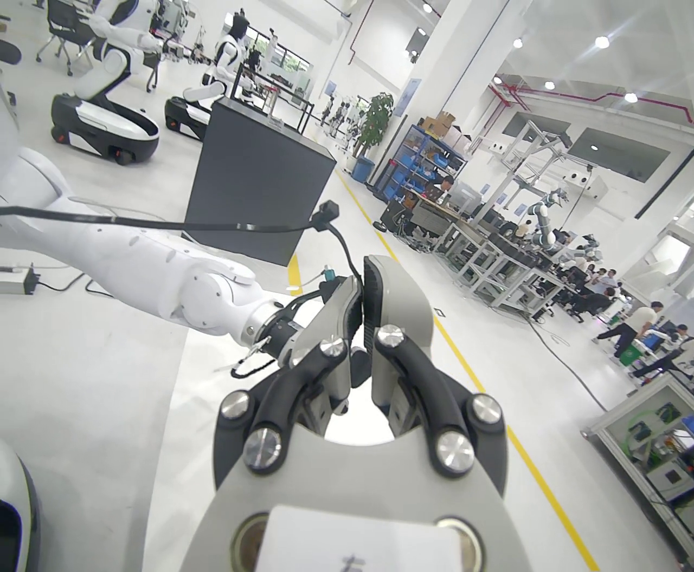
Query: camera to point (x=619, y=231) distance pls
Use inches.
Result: 172
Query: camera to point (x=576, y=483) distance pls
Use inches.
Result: 69
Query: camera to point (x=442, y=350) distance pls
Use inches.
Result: 91
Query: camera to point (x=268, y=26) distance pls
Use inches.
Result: 218
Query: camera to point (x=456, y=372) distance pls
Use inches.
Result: 84
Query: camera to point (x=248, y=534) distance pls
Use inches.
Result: 2
